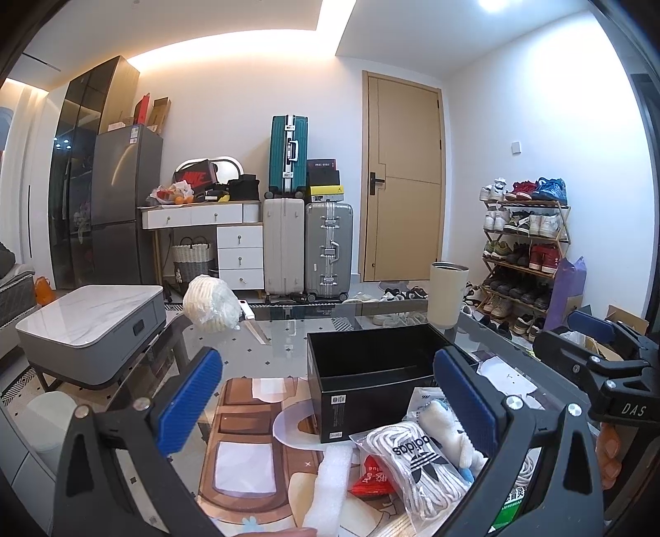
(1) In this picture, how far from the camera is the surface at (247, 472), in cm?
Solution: 16.9 cm.
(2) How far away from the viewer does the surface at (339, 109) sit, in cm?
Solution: 197.9 cm.
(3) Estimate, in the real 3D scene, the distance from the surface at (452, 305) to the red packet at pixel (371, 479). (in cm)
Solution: 38.9 cm.
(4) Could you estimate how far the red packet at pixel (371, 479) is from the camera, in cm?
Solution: 15.5 cm.
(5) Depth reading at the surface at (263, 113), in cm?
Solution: 187.7 cm.
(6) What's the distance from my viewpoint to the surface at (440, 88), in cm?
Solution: 205.2 cm.
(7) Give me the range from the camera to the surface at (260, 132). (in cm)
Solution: 192.1 cm.
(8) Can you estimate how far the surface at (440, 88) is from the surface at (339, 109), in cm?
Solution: 128.0 cm.
